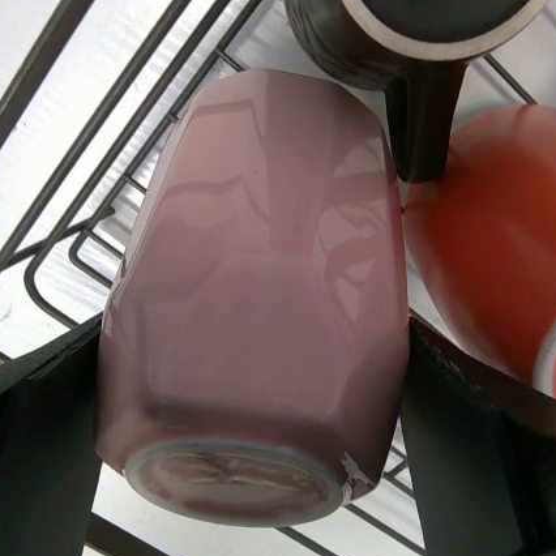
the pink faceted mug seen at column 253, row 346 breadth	67 mm
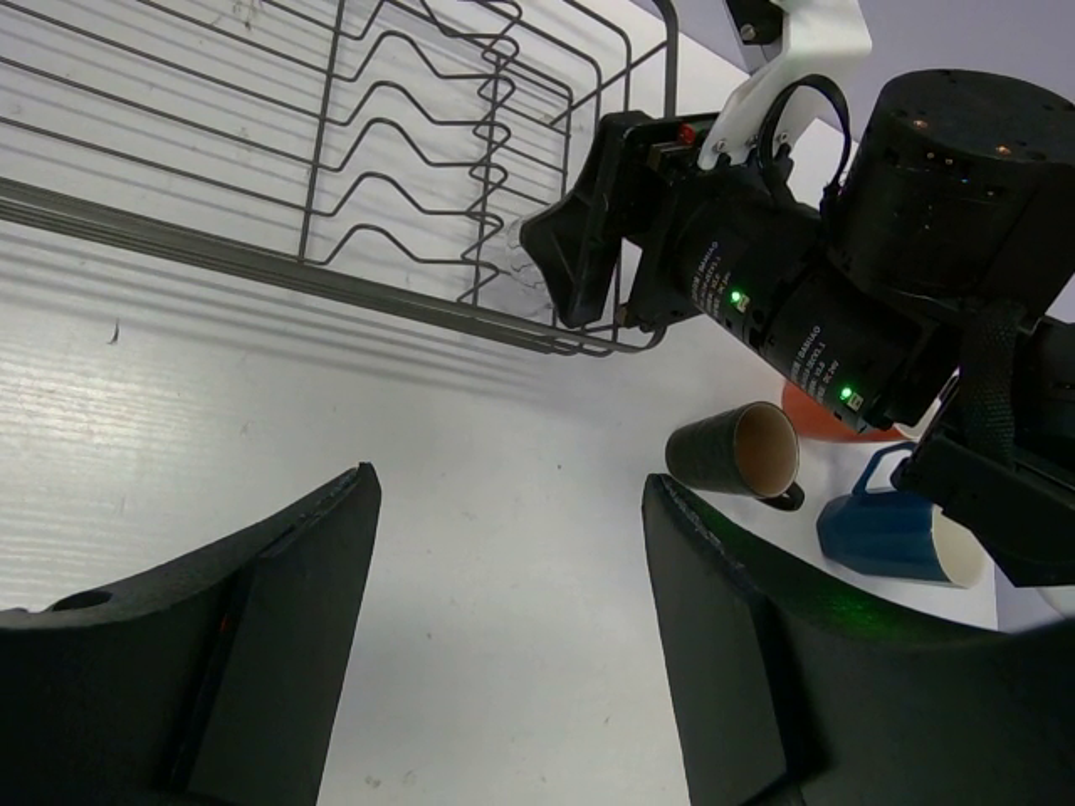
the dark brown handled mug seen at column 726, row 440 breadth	91 mm
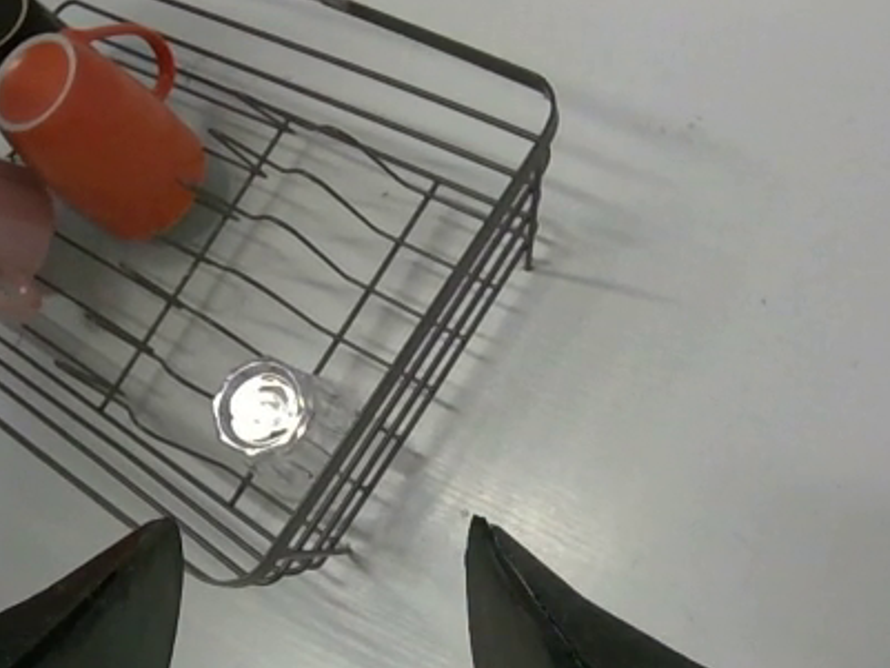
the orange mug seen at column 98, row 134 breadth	87 mm
